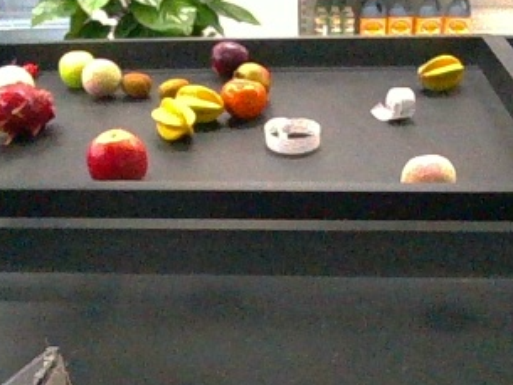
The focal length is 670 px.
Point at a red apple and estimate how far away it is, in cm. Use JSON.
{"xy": [115, 152], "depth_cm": 100.3}
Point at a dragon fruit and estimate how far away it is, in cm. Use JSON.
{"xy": [17, 110], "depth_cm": 114.0}
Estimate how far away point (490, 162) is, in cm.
108.9
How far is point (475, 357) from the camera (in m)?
0.701
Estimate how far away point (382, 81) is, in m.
1.420
